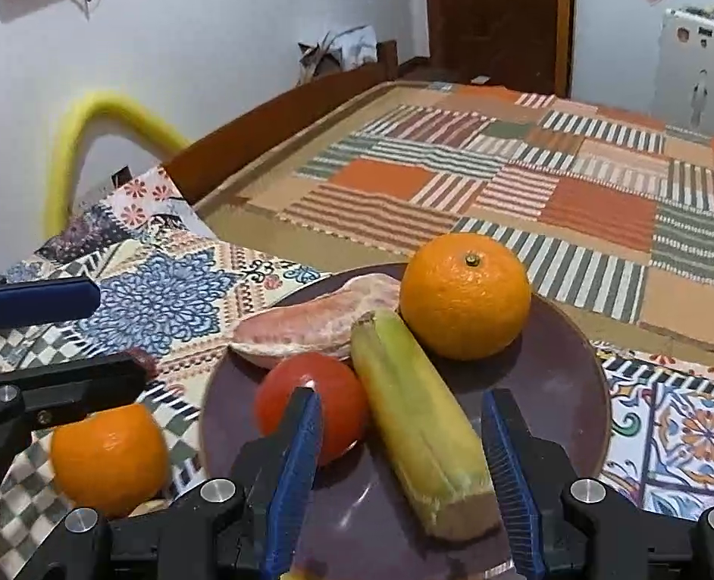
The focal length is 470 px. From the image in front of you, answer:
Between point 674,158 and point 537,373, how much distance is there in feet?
2.84

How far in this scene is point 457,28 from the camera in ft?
7.82

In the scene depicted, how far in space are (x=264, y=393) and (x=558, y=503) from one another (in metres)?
0.14

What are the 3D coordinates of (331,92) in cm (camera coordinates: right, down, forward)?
(-7.0, -49.0, 109.8)

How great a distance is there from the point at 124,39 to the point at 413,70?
1910 millimetres

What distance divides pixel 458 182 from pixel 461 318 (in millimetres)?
618

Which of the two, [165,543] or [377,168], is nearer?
[165,543]

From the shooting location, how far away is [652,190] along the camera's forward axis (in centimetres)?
70.3

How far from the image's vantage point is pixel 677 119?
1258mm

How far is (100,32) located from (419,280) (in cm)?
135.7

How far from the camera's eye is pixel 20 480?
0.690 ft

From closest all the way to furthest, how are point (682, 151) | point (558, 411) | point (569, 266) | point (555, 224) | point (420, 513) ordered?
point (420, 513) → point (558, 411) → point (569, 266) → point (555, 224) → point (682, 151)

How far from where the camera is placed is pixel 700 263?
544 mm

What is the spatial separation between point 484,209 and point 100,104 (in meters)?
1.12

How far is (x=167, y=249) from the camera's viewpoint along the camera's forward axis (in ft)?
1.28

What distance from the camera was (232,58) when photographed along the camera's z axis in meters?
1.52

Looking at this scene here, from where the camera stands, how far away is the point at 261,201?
0.83m

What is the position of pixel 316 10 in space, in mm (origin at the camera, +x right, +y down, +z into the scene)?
(-202, -1226, 1806)

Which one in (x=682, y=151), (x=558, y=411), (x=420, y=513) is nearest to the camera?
(x=420, y=513)

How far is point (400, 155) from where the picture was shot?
2.944ft

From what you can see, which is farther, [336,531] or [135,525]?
[336,531]

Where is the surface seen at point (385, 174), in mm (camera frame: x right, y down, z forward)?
(50, -213, 843)

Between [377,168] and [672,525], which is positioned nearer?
[672,525]
